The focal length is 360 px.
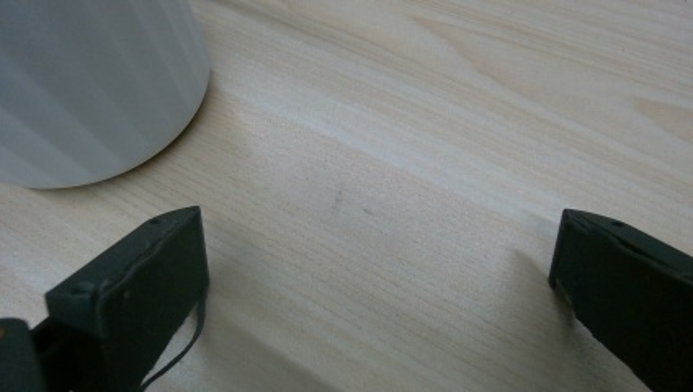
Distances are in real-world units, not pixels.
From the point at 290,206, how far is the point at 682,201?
12.1 cm

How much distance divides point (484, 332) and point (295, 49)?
4.66 inches

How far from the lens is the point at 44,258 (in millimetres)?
102

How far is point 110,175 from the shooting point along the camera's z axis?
0.354 ft

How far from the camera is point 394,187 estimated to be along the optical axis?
0.366ft

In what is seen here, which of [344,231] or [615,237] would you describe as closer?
[615,237]

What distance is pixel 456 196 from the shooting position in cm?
11.0

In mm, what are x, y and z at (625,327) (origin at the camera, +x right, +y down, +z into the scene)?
(52, 24, 65)

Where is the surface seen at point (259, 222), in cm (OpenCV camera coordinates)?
(-2.6, 0.8, 10.7)

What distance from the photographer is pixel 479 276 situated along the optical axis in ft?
0.32

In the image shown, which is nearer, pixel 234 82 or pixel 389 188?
pixel 389 188

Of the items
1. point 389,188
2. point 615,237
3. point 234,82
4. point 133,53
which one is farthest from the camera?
point 234,82

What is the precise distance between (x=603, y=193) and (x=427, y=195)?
0.182 ft

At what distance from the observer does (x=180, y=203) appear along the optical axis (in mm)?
110

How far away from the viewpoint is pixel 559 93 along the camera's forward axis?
0.13m

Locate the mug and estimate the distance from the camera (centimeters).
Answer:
(90, 82), 8.4 centimeters

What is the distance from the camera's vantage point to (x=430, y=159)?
0.382 feet

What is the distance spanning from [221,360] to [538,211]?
0.325 ft
